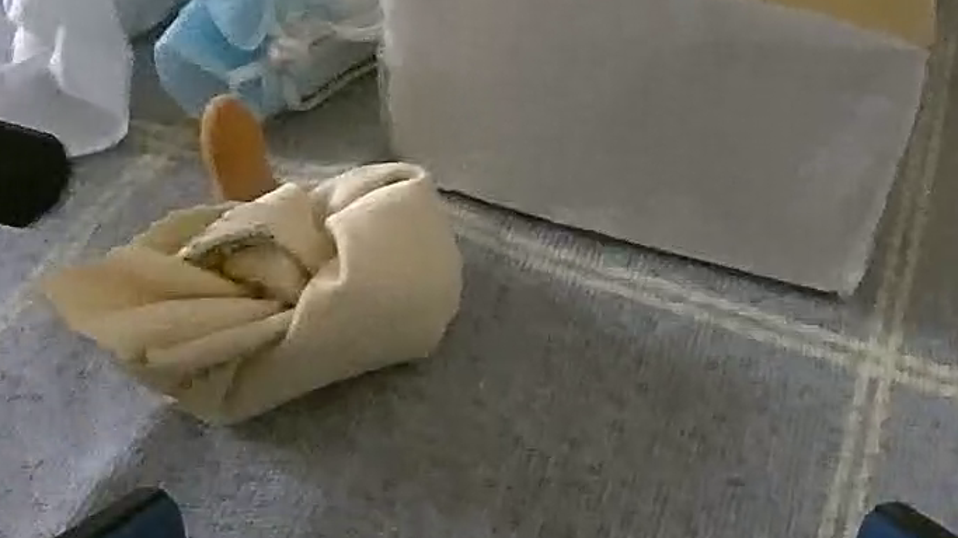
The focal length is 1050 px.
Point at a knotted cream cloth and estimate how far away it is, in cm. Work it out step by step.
Pixel: (236, 306)
Edges: (109, 351), (451, 231)
Span in pixels = √((451 - 109)² + (351 - 231)²) = 362 px
Actual span ≈ 5.5 cm
Distance = focal length · actual span / span in pixels = 1050 · 5.5 / 362 = 16.0 cm
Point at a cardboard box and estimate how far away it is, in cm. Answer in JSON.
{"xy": [657, 9], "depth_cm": 16.2}
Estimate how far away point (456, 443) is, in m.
0.166
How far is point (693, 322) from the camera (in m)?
0.185
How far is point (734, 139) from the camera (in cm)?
17.2
